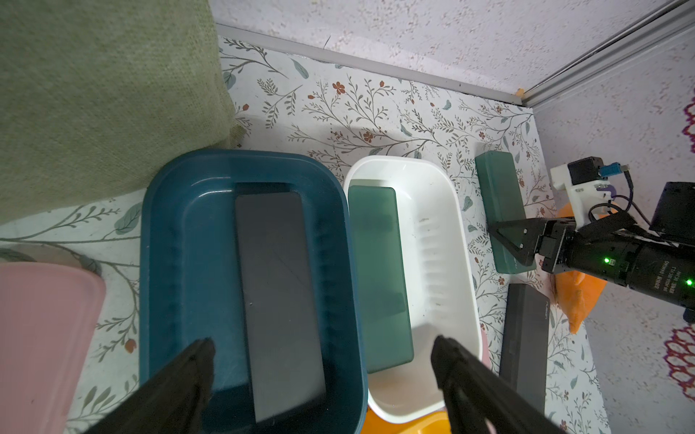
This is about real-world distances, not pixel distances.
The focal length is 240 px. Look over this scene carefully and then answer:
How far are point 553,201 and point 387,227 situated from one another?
1.410 feet

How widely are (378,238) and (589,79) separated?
0.594 m

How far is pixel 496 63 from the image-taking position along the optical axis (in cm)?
44.9

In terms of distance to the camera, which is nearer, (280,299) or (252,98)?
(280,299)

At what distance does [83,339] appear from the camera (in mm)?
194

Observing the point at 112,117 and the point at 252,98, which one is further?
the point at 252,98

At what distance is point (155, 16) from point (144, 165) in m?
0.100

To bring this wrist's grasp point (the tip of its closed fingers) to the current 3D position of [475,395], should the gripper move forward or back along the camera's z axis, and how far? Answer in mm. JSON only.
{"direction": "back", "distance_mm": 32}

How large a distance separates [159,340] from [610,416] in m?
0.792

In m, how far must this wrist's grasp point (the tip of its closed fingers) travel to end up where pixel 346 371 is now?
0.154

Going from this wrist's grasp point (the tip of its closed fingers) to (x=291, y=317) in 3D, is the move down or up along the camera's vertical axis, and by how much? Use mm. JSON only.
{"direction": "down", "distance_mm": 40}

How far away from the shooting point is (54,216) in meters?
0.200

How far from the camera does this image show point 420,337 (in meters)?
0.309

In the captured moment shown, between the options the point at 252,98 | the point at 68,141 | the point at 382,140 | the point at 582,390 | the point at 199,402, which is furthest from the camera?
the point at 582,390

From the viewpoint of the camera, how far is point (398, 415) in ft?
0.710

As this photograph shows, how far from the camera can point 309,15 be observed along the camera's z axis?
318 millimetres

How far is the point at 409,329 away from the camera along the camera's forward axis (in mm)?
278

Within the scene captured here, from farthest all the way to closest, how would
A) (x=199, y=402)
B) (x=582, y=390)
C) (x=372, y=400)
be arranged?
(x=582, y=390)
(x=372, y=400)
(x=199, y=402)

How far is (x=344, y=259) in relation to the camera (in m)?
0.227

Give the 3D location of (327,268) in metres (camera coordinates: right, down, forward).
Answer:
(-0.004, 0.052, 0.251)

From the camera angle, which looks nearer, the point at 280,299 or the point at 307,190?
the point at 280,299

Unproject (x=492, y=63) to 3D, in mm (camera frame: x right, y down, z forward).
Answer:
(299, -261, 445)

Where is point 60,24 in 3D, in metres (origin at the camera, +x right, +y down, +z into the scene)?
(-0.089, -0.059, 0.080)

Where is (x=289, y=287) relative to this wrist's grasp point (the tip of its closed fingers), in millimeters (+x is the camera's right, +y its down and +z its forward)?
(-40, 15, 138)

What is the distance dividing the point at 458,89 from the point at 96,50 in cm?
50.6

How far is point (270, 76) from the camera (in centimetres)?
29.4

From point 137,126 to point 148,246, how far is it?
0.080 m
